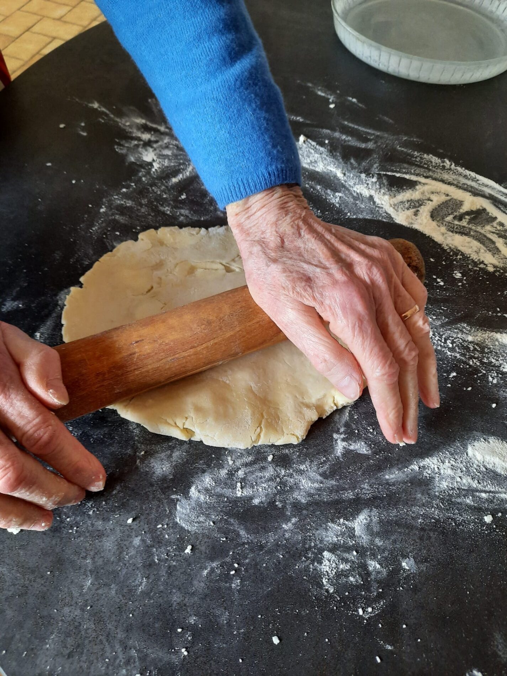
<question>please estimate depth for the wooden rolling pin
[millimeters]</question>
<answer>518 millimetres.</answer>
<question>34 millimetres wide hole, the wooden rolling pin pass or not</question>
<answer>Nope.</answer>
